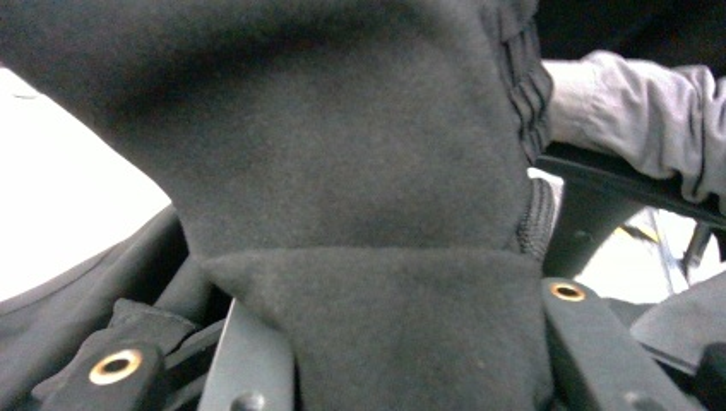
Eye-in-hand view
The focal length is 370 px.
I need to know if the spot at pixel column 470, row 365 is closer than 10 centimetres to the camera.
Yes.

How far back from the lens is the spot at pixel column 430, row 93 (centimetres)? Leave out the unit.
6.3

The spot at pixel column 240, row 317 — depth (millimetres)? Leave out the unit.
69

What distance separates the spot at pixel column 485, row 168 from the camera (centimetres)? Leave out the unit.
6.6

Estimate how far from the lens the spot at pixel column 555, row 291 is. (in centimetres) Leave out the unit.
7.7

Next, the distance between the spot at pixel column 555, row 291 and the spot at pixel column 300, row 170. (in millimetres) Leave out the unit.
58

